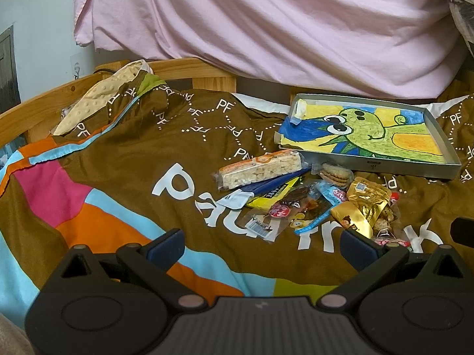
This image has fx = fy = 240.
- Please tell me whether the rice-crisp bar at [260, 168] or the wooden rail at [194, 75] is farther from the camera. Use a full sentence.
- Out of the rice-crisp bar at [260, 168] and the wooden rail at [194, 75], the one further from the camera is the wooden rail.
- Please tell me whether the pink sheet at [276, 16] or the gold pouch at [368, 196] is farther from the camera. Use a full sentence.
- Out of the pink sheet at [276, 16] and the gold pouch at [368, 196], the one further from the camera is the pink sheet.
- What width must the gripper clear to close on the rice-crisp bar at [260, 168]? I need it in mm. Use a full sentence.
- A grasp on the rice-crisp bar at [260, 168] requires a jaw opening of about 37 mm.
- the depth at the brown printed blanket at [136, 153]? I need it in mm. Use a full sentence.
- The distance between the lens and the brown printed blanket at [136, 153] is 348 mm.
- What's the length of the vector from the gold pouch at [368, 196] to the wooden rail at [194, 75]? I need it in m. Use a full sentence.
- The distance separating the gold pouch at [368, 196] and the wooden rail at [194, 75] is roughly 0.519 m.
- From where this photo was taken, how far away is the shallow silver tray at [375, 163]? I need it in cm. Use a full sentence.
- Along the camera's viewing axis, the shallow silver tray at [375, 163] is 38.8 cm out.
